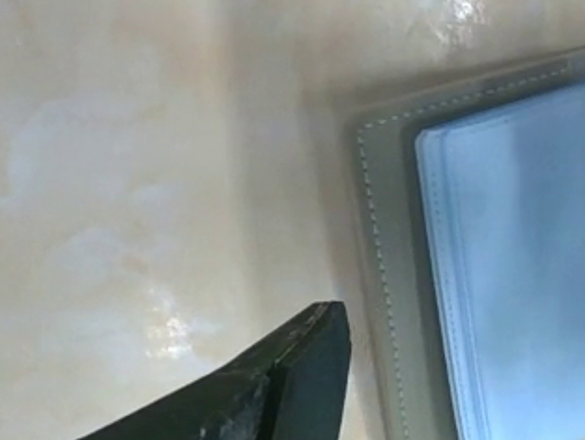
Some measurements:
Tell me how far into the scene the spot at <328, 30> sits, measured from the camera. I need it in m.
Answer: about 0.17 m
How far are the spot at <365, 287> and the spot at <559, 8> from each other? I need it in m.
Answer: about 0.08 m
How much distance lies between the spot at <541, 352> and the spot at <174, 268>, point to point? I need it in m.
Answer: about 0.09 m
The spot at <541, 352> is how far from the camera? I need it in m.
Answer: about 0.19 m
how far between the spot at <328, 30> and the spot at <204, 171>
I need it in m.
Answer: about 0.04 m
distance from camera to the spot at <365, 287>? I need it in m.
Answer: about 0.19 m
